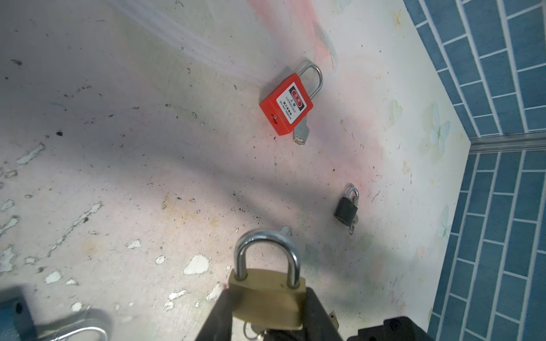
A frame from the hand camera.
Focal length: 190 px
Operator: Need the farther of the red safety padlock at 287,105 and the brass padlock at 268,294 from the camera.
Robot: The red safety padlock
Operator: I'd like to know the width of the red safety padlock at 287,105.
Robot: About 4.1 cm
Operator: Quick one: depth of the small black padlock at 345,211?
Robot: About 26.7 cm
